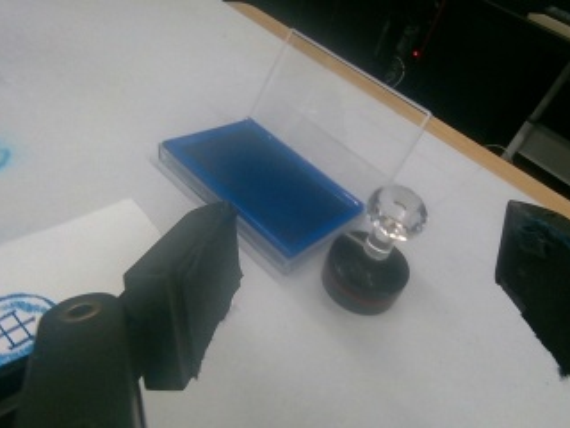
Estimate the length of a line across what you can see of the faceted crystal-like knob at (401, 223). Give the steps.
Real size ≈ 2.8 cm
Edge pixels: (371, 221), (423, 225)
Size in pixels = sqrt((423 - 371)^2 + (225 - 221)^2) = 52 px
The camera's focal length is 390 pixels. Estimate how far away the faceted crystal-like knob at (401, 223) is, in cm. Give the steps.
Distance from the camera = focal length * real size / size in pixels = 390 * 2.8 / 52 = 21.0 cm
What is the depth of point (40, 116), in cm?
28.4
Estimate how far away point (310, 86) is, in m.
0.311
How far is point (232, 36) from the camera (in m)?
0.504
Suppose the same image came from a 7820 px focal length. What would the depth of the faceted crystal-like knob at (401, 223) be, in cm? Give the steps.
Distance from the camera = focal length * real size / size in pixels = 7820 * 2.8 / 52 = 421.1 cm
